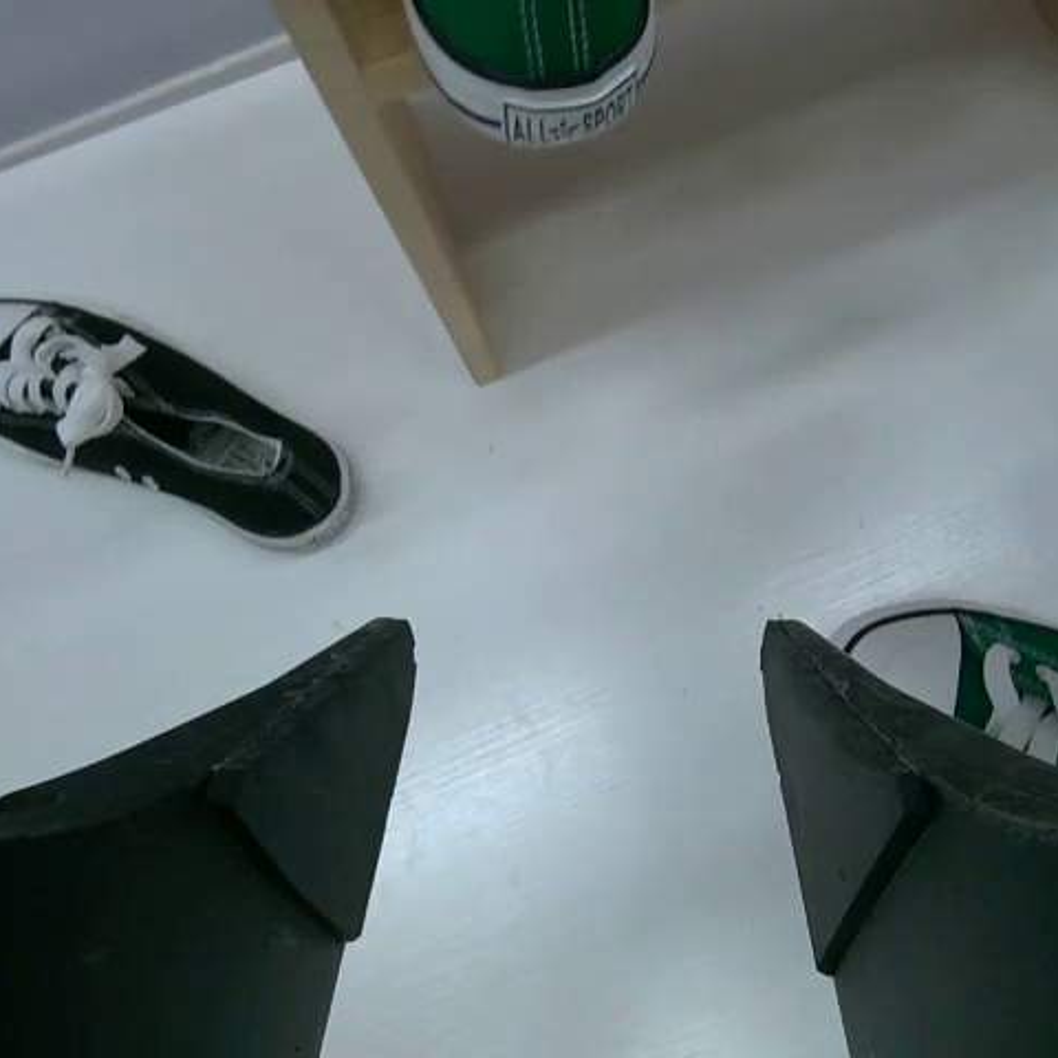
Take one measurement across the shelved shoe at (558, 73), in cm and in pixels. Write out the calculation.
Real size ≈ 6.0 cm
Endpoints: (430, 73), (646, 73)
Size in the image = 646 - 430 = 216 px
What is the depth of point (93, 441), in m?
0.411
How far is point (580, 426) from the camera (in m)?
0.456
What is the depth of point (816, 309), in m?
0.463
